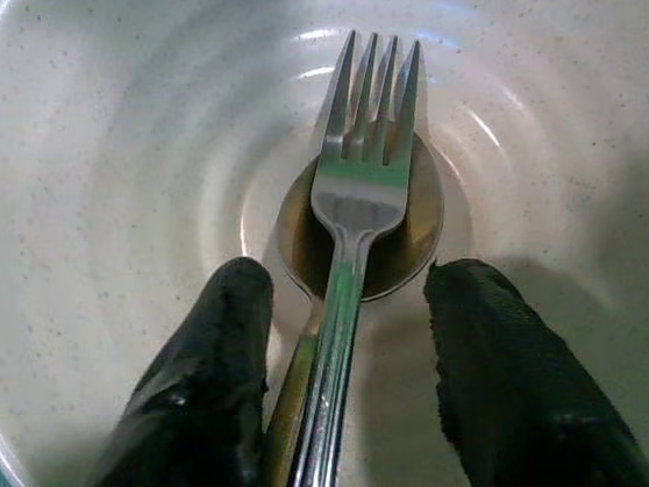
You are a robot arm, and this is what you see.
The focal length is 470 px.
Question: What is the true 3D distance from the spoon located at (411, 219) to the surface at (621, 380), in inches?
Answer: Roughly 2.3 inches.

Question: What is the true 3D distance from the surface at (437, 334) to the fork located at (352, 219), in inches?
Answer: Roughly 2.0 inches.

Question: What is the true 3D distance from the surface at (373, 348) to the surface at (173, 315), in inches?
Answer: Roughly 2.1 inches.

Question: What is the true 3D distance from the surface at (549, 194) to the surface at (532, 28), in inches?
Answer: Roughly 1.8 inches.

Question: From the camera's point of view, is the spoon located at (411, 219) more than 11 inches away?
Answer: no

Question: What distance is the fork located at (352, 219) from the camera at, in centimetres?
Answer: That's 13.5 centimetres.

